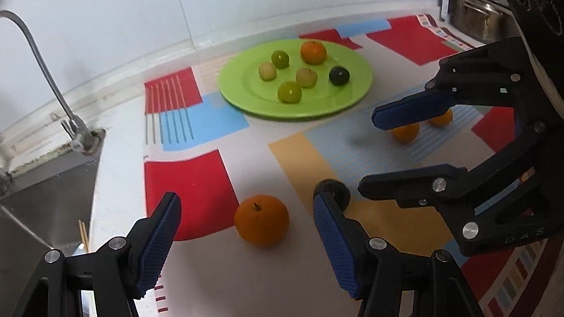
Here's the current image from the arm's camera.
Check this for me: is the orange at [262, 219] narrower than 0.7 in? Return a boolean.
False
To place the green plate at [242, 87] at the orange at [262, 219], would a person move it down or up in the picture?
Down
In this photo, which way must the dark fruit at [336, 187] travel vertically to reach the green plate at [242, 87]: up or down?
Up
